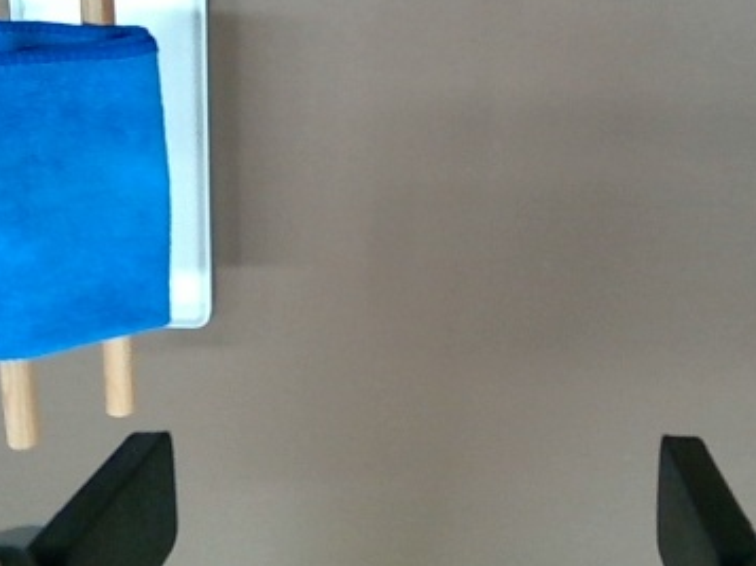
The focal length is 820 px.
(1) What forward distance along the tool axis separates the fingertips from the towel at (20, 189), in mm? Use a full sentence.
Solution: The towel at (20, 189) lies ahead of the gripper tips, along the gripper axis, by 193 millimetres.
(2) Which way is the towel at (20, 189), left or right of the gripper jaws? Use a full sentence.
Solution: The side of the gripper that the towel at (20, 189) is on is the left.
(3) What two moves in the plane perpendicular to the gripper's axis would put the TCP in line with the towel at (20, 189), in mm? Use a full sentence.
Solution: The alignment correction needed for the towel at (20, 189) in the tool frame is 184 millimetres to the left and 39 millimetres up.
